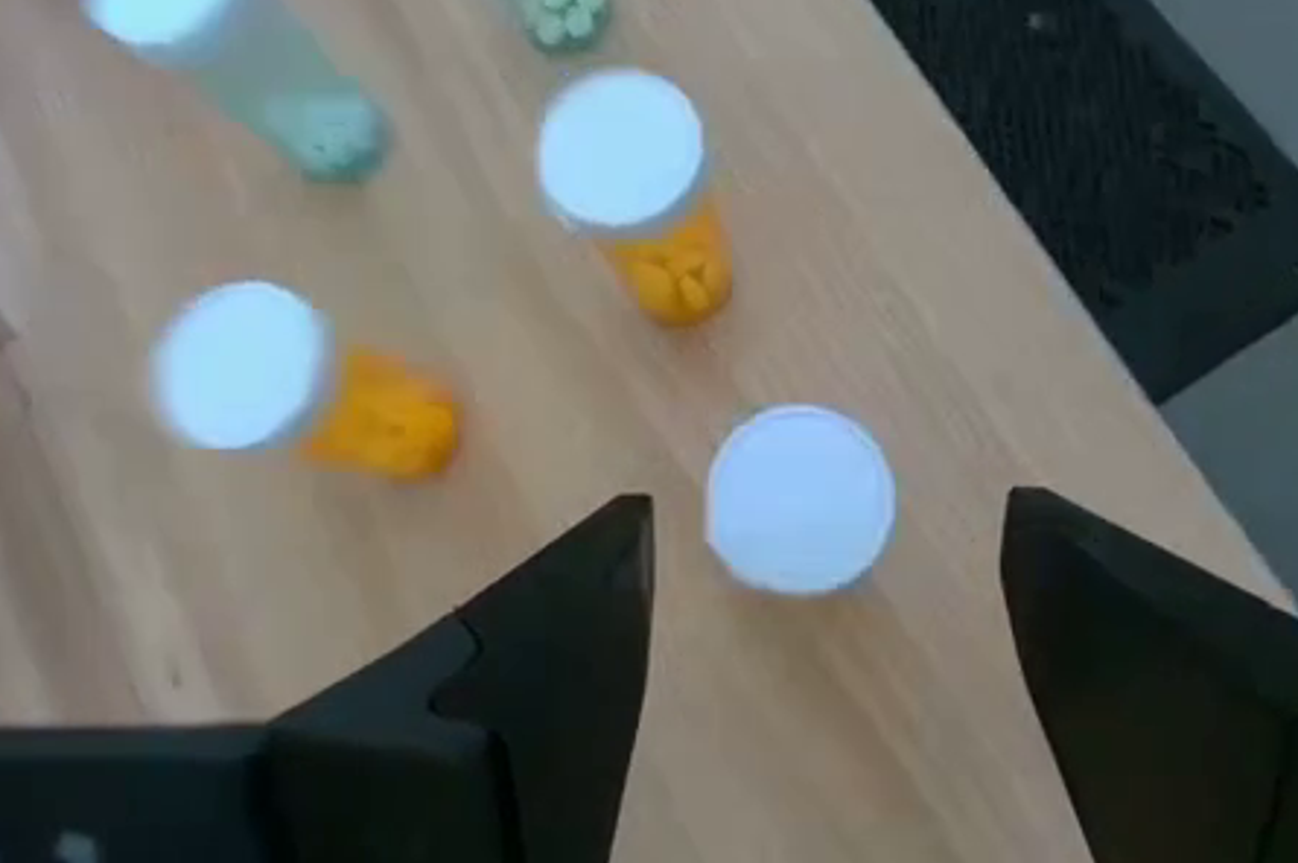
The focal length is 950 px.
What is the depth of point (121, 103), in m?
0.231
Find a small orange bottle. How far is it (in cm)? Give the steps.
Pixel: (800, 500)
Endpoints: (802, 406), (802, 596)
Apparent size = 596 - 406 = 190 px
True size: about 2.6 cm
Depth = focal length * true size / apparent size = 950 * 2.6 / 190 = 13.0 cm
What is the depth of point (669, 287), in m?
0.193
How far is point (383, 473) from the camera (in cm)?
19.5
